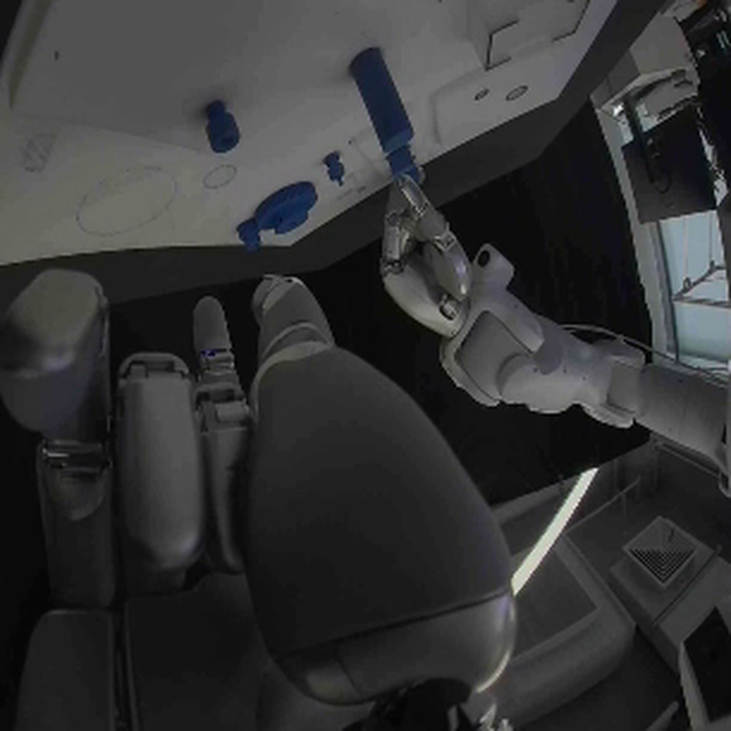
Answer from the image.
The depth at the peg at pixel 373,91 is 12.4 centimeters.
The camera's distance to the knob at pixel 283,206 comes out to 25.0 centimeters.
The distance from the camera to the point at 500,146 is 42.5 centimeters.
Checking the point at 311,58 against the point at 541,545, the one with less depth is the point at 311,58.
Looking at the point at 58,80 and the point at 409,96, the one further back is the point at 409,96.
Of the point at 259,89 and the point at 314,94, the more remote from the camera is the point at 314,94.
The direct distance between the point at 259,89 and the knob at pixel 283,206 works out to 14.2 centimeters.
As the crow flies, the point at 409,96 to the peg at pixel 373,91 is 9.5 centimeters.
